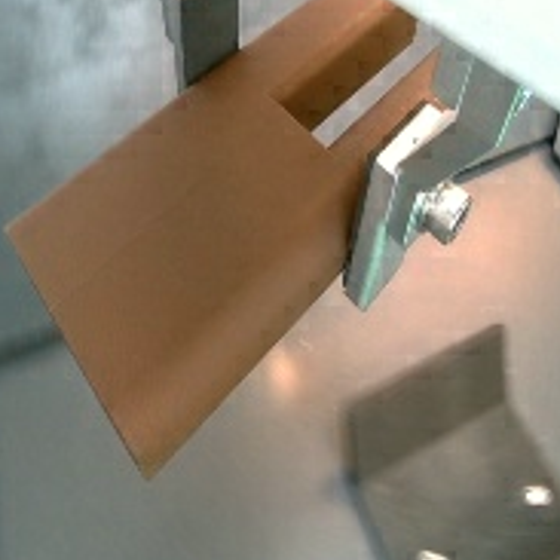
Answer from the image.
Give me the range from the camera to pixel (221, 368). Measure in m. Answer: About 0.119 meters.
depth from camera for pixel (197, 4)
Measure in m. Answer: Estimated at 0.146 meters.
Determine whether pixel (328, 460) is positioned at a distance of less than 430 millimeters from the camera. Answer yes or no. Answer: yes
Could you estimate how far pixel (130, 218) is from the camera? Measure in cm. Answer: I'd say 12.8 centimeters.
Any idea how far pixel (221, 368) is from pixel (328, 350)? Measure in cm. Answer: It's about 22.5 centimeters.
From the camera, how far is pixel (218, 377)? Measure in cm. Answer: Maybe 11.9 centimeters.
